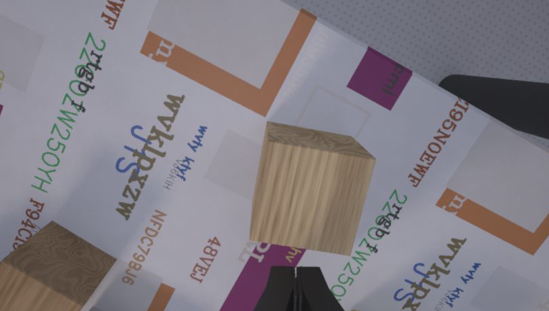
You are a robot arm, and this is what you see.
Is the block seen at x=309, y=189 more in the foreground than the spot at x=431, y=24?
yes
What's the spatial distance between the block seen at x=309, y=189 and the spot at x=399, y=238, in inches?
approximately 3.1 inches
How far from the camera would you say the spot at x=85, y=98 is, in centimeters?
approximately 16.8 centimeters
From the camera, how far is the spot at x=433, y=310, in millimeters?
approximately 204 millimeters
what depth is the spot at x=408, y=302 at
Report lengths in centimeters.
approximately 20.2 centimeters
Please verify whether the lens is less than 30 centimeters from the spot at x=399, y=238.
yes
